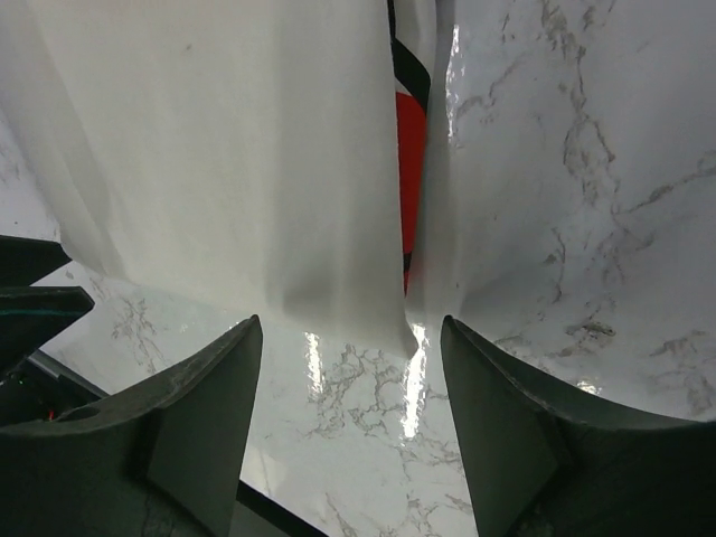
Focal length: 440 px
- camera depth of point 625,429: 5.8 centimeters
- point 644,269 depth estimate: 11.5 centimeters
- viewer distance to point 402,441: 20.5 centimeters
